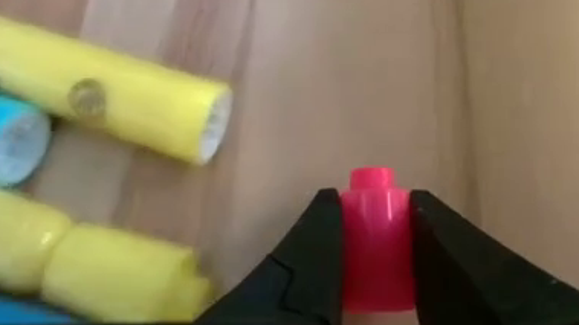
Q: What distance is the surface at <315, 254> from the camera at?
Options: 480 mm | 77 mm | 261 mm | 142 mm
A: 77 mm
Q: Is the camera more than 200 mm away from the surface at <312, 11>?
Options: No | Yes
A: No
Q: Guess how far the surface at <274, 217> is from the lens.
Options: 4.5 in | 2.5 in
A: 4.5 in
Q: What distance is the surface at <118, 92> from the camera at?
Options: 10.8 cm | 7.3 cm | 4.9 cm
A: 10.8 cm
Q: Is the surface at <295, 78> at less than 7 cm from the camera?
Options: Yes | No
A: No
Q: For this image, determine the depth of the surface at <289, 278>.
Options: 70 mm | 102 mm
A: 70 mm
